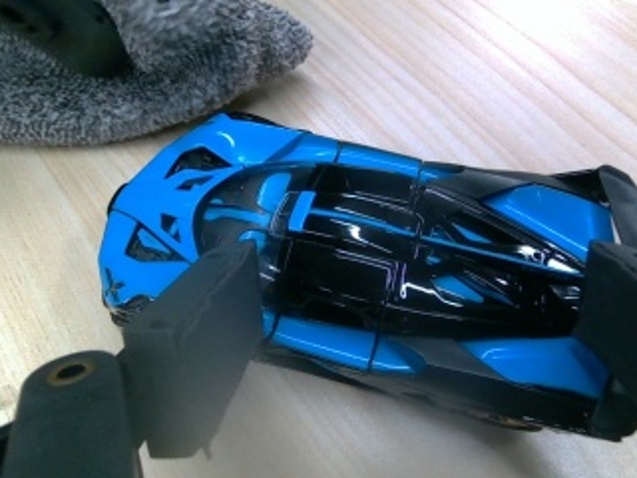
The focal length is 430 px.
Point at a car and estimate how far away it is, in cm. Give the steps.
Location: (421, 253)
Opposite edges: (363, 383), (396, 155)
Span in pixels = sqrt((396 - 363)^2 + (383 - 155)^2) = 230 px
Actual span: about 5.9 cm
Distance = focal length * actual span / span in pixels = 430 * 5.9 / 230 = 11.0 cm
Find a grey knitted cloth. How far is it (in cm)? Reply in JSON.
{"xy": [208, 46], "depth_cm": 14.1}
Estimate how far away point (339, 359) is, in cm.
10.2
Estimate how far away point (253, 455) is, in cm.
11.3
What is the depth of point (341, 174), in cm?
12.0
